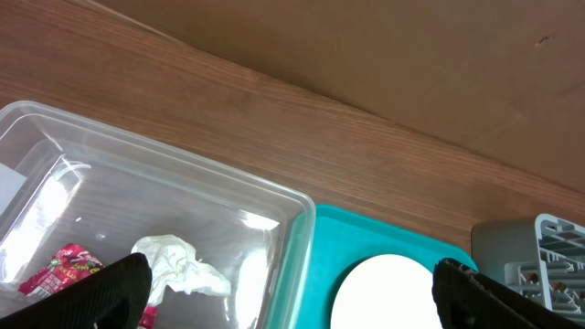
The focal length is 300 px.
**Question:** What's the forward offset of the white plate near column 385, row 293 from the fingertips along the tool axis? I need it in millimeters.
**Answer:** ~221 mm

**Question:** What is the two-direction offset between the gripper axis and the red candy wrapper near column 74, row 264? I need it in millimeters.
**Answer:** left by 226 mm; down by 154 mm

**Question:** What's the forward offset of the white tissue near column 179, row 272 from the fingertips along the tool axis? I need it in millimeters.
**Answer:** ~160 mm

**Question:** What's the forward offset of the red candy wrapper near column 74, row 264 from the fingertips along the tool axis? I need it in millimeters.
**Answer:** ~156 mm

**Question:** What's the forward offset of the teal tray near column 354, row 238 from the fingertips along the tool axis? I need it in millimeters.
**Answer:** ~270 mm

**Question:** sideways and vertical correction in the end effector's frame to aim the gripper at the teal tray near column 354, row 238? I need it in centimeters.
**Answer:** right by 8.8 cm; down by 21.2 cm

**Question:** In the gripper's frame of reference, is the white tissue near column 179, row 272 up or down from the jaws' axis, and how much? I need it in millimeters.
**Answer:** down by 168 mm

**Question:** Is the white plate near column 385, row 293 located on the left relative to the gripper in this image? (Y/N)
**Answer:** N

